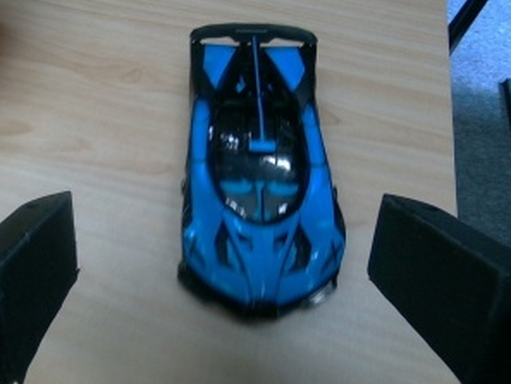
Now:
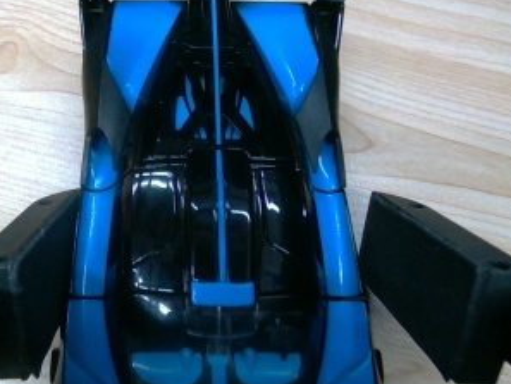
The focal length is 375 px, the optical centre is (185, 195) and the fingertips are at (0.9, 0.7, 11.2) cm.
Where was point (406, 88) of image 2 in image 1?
[358, 95]
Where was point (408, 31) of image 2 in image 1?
[361, 69]
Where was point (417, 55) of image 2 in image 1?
[365, 80]
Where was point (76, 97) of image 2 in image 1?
[176, 95]
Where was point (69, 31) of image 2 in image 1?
[169, 64]
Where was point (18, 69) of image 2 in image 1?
[143, 81]
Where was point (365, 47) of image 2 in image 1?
[337, 76]
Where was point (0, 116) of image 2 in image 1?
[135, 102]
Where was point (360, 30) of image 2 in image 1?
[334, 67]
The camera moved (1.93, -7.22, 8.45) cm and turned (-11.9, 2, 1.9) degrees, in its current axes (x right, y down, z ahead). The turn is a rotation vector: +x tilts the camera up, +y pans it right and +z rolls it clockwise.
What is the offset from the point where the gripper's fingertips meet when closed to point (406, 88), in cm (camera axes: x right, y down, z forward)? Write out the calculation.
Match in image 1: (358, 95)
Lens distortion: small
Corrected for the turn = (358, 95) rotated by (11.9, -2, -1.9) degrees = (351, 2)
Disparity in y = 2 - 88 = -86 px
Pixels from centre = 2 - 195 = -193 px
Depth = (focal length * move down - pixels from centre * move ahead) / disparity = (375 * (-7.22) - (-193) * 8.45) / (-86) = (-2707.5 - (-1630.85)) / (-86) = -1076.65 / (-86) = 12.5 cm
Right of the camera = (x - centre x) * depth / focal length = (406 - 185) * 12.5 / 375 = 7.4 cm
Down from the camera = (y - centre y) * depth / focal length = (88 - 195) * 12.5 / 375 = -3.6 cm
From the fingertips = (right, down, depth) - fingertips = (7.4, -3.6, 12.5) - (0.9, 0.7, 11.2) = (6.5, -4.3, 1.3) cm
Between the fingers? no
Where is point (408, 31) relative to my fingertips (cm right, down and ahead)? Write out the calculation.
Match in image 1: (361, 69)
Lens distortion: small
Corrected for the turn = (361, 69) rotated by (11.9, -2, -1.9) degrees = (356, -29)
Disparity in y = -29 - 31 = -60 px
Pixels from centre = -29 - 195 = -224 px
Depth = (focal length * move down - pixels from centre * move ahead) / disparity = (375 * (-7.22) - (-224) * 8.45) / (-60) = (-2707.5 - (-1892.8)) / (-60) = -814.7 / (-60) = 13.6 cm
Right of the camera = (x - centre x) * depth / focal length = (408 - 185) * 13.6 / 375 = 8.1 cm
Down from the camera = (y - centre y) * depth / focal length = (31 - 195) * 13.6 / 375 = -5.9 cm
From the fingertips = (right, down, depth) - fingertips = (8.1, -5.9, 13.6) - (0.9, 0.7, 11.2) = (7.2, -6.6, 2.4) cm
Between the fingers? no
